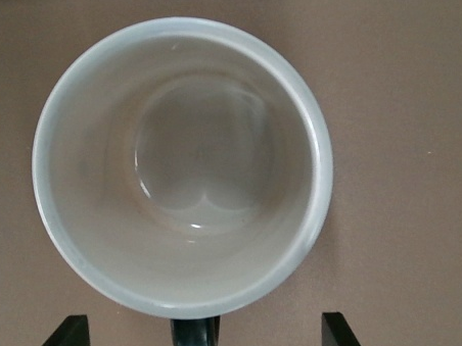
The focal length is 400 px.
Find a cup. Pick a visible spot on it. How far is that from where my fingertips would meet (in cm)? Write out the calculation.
Where the fingertips would meet: pixel (206, 318), depth ≈ 16.4 cm
Cup: pixel (183, 152), depth ≈ 20.8 cm
Forward = object depth - fingertip depth = 20.8 - 16.4 = 4.4 cm
Right of the fingertips ≈ -1.5 cm
Down from the fingertips ≈ -7.2 cm
Distance = √(forward² + right² + down²) = √(4.4² + (-1.5)² + (-7.2)²) = 8.6 cm
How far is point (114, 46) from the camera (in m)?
0.12
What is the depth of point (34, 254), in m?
0.21
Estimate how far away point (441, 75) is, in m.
0.20
